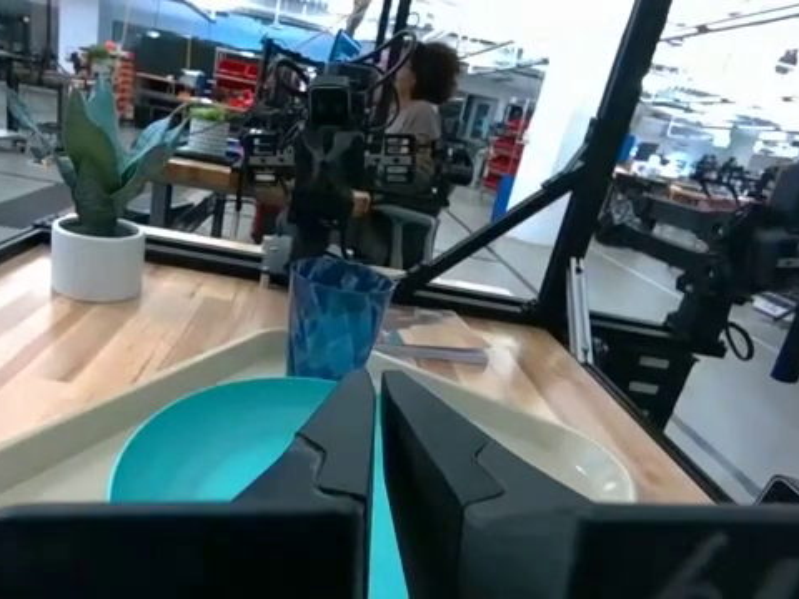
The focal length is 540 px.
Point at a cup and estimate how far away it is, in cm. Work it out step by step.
Position in the image: (337, 316)
Edge pixels: (289, 312), (380, 322)
Size in the image = sqrt((380 - 289)^2 + (322 - 312)^2) = 92 px
Physical size: about 7.8 cm
Depth = focal length * physical size / size in the image = 540 * 7.8 / 92 = 45.8 cm
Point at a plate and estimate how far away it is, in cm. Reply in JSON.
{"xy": [203, 446], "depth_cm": 35.6}
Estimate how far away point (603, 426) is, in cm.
53.7
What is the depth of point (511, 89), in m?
4.793
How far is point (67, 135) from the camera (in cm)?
52.8
